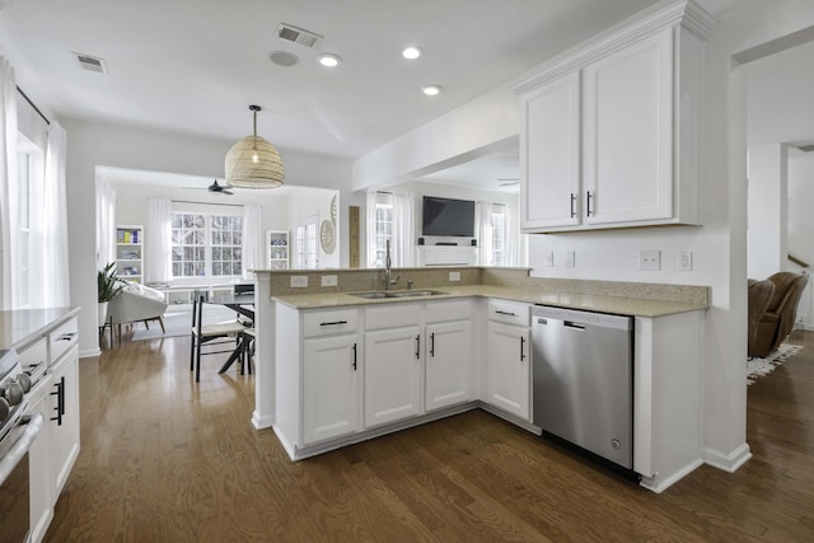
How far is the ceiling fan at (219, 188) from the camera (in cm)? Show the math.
Opposite edges: (207, 189), (233, 193)
Actual size ≈ 40.0 cm
Apparent size = √((233 − 207)² + (193 − 189)²) = 26 px
Focal length ≈ 400 px
Distance = focal length × actual size / apparent size = 400 × 40.0 / 26 = 615.4 cm
